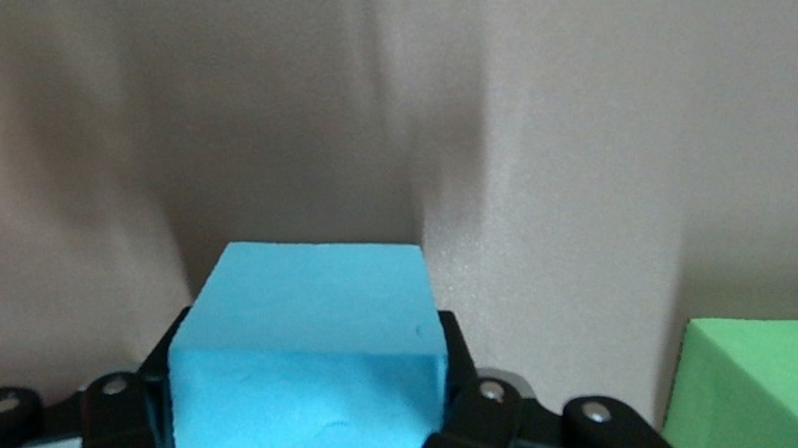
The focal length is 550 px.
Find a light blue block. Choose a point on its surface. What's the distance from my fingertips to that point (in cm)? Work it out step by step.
Where the fingertips would meet: pixel (318, 352), depth ≈ 16.4 cm
Light blue block: pixel (309, 361), depth ≈ 12.0 cm
Ahead = object depth − fingertip depth = 12.0 − 16.4 = -4.4 cm
Right of the fingertips ≈ 0.1 cm
Down from the fingertips ≈ -1.5 cm
Distance = √(ahead² + right² + down²) = √((-4.4)² + 0.1² + (-1.5)²) = 4.6 cm
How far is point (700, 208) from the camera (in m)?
0.174
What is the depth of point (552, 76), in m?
0.162
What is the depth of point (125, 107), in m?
0.162
